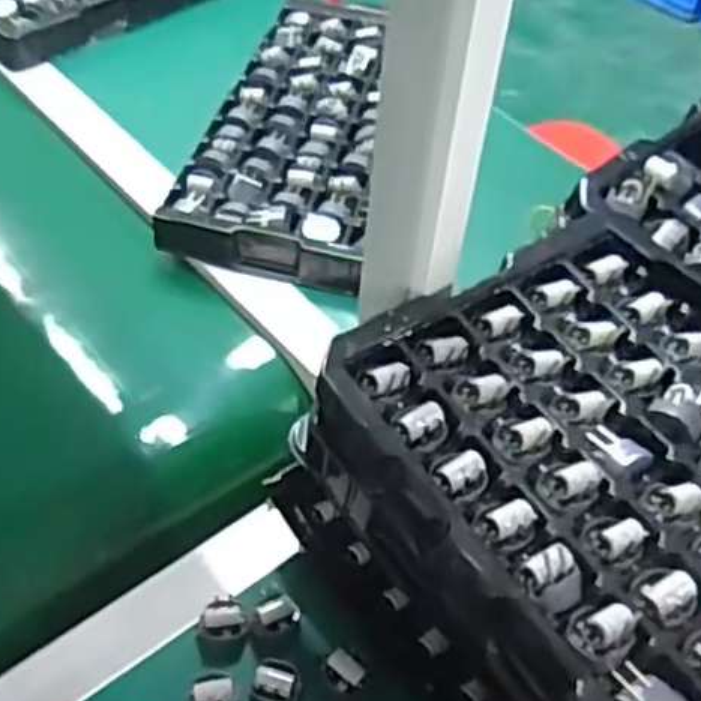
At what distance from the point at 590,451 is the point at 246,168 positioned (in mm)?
431

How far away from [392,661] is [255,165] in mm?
444

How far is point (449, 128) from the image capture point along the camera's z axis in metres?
0.427

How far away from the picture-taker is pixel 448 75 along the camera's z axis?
1.352 feet

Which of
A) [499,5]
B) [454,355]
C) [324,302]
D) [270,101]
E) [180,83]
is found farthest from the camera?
[180,83]

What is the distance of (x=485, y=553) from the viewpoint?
0.393 metres

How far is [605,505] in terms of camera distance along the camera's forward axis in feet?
1.364

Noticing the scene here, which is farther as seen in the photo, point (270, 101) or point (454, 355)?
point (270, 101)

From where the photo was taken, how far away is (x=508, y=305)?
492 mm

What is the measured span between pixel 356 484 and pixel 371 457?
1.02 inches

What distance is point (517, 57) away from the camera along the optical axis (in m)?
2.232

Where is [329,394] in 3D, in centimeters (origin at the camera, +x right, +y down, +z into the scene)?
(-1.1, 2.2, 44.0)

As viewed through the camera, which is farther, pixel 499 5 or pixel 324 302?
pixel 324 302

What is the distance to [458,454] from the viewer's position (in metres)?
0.427

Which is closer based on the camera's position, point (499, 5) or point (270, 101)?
point (499, 5)

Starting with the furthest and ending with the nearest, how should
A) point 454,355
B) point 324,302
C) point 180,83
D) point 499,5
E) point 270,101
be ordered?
point 180,83 → point 270,101 → point 324,302 → point 454,355 → point 499,5

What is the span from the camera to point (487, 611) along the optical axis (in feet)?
1.277

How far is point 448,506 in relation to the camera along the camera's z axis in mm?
405

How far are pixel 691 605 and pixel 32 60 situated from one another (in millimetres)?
781

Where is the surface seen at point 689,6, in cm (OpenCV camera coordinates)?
(87.7, -87.8, 252.3)

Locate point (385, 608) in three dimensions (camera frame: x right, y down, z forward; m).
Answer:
(0.019, 0.143, 0.482)

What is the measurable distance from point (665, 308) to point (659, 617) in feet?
0.602

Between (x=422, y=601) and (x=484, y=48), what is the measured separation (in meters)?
0.258
